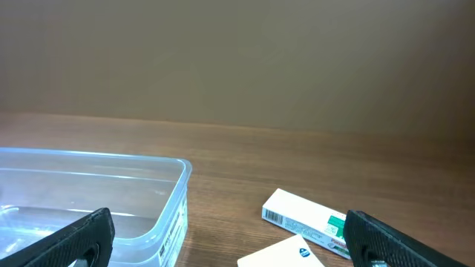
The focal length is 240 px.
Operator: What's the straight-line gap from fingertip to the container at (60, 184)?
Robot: 0.340 m
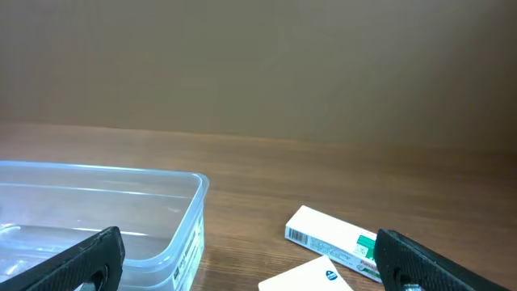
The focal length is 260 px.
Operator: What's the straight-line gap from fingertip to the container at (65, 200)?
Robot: 0.340 m
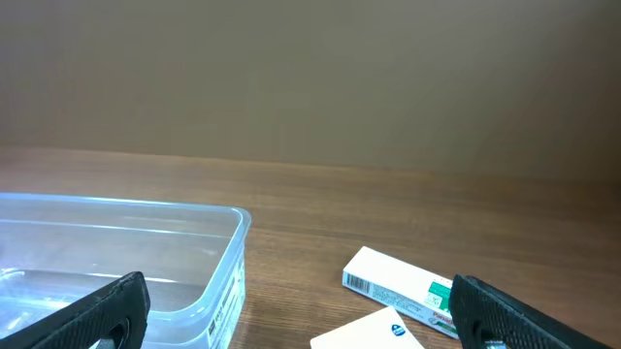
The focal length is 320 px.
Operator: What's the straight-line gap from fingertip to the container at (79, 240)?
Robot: 0.340 m
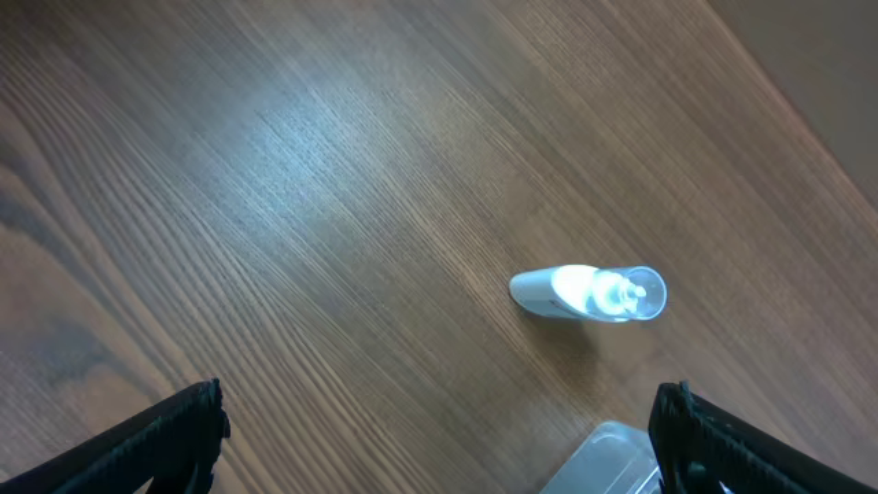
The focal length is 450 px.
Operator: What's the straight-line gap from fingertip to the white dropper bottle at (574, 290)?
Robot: 0.205 m
